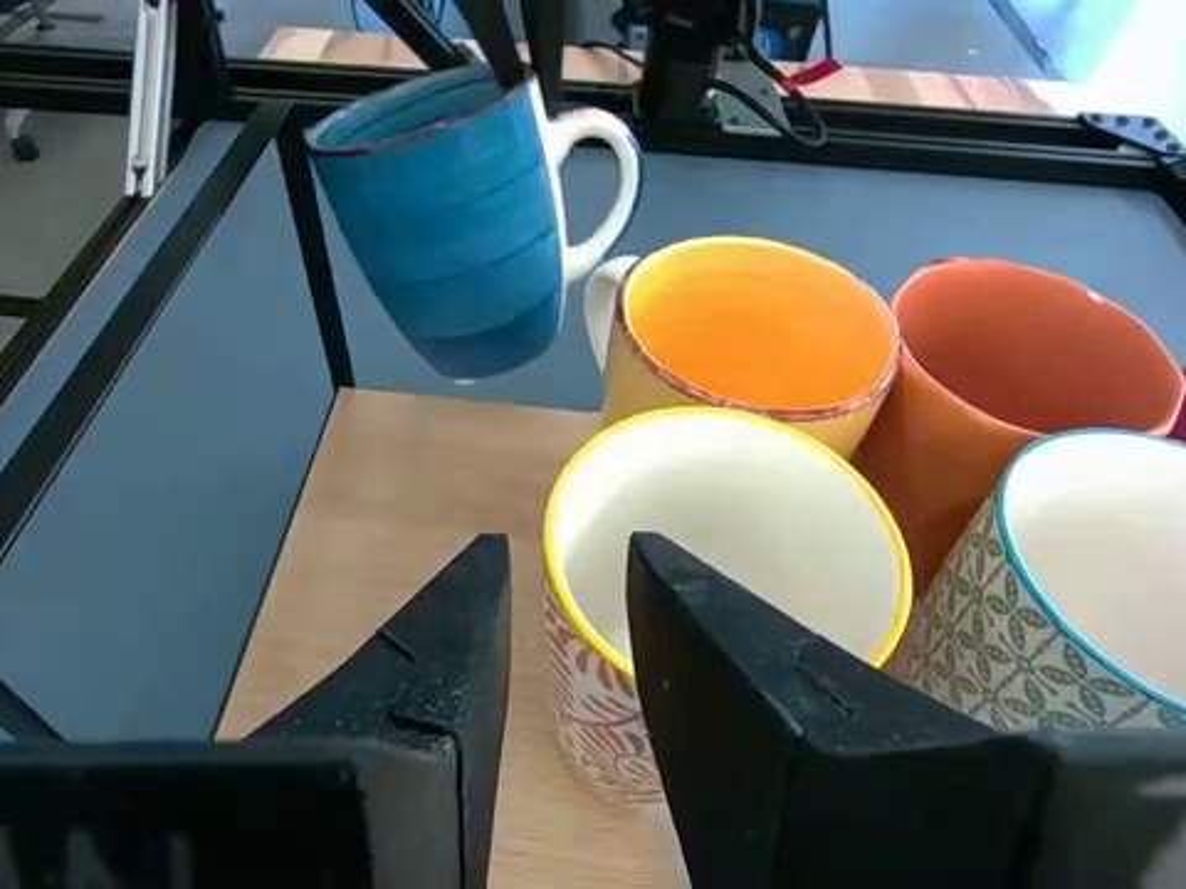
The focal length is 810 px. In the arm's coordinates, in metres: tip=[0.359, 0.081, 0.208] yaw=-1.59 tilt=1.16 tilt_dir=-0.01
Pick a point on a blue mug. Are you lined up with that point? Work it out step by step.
Blue mug: pixel (443, 221)
Going straight down, the gripper lands: below the image
Gap right in the image ≈ -0.034 m
Gap up in the image ≈ 0.182 m
Image right, in the arm's axes = (cos(yaw), sin(yaw)) = (cos(-1.59), sin(-1.59)) = (-0.019, -1.000)
Image up, in the arm's axes = (-sin(yaw), cos(yaw)) = (1.000, -0.019)
Move = gap right · image right + gap up · image up = -0.034 · (-0.019, -1.000) + 0.182 · (1.000, -0.019) = (0.183, 0.031) m
Goal = tip + move = (0.359, 0.081) + (0.183, 0.031) = (0.542, 0.112) m
Length of the move = √(0.183² + 0.031²) = 0.186 m
Lined up (within 0.02 m)? 0.186 ≥ 0.02, so no
